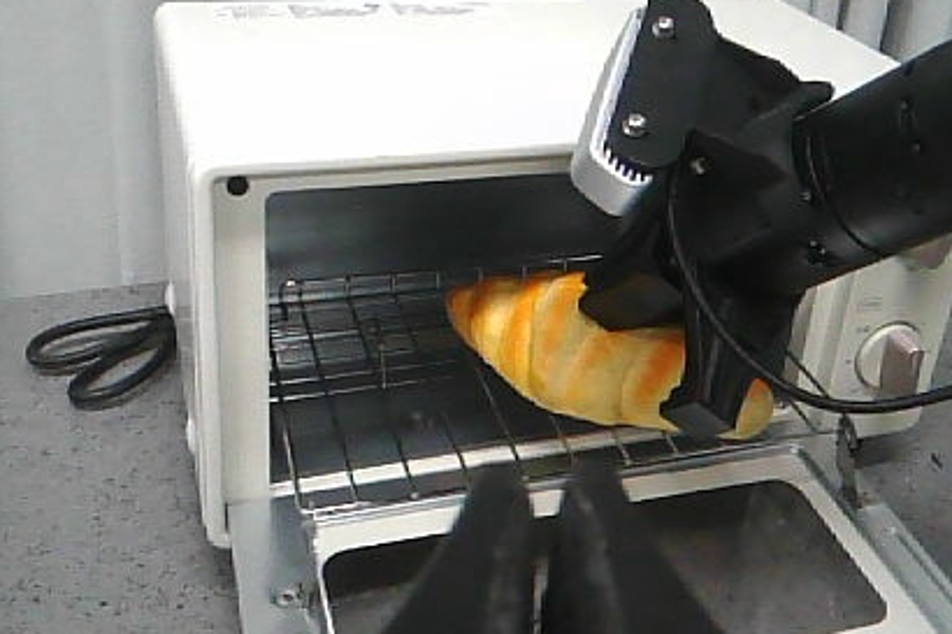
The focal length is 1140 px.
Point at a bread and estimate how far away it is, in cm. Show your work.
Location: (590, 372)
Endpoints: (554, 410), (575, 272)
Span in the image = √((575 - 554)² + (410 - 272)²) = 140 px
True span ≈ 6.0 cm
Distance = focal length · true span / span in the image = 1140 · 6.0 / 140 = 48.9 cm
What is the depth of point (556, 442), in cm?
54.0
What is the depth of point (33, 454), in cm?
56.9
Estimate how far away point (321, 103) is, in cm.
46.4
